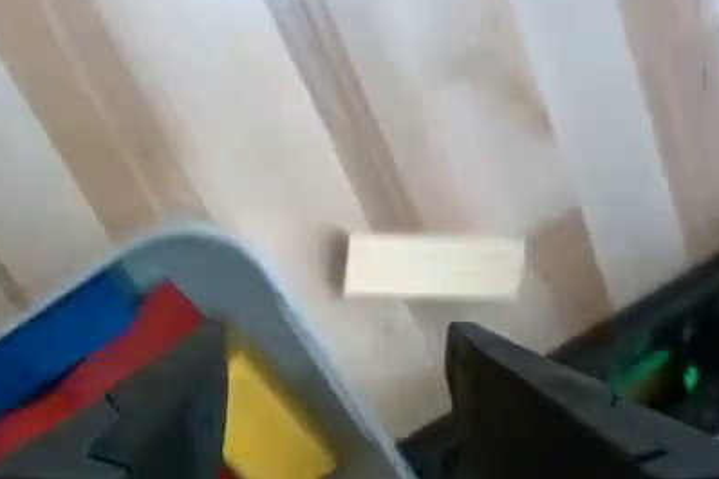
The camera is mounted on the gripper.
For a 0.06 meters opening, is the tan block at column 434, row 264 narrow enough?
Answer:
Yes
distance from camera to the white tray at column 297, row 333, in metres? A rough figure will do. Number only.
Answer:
0.24
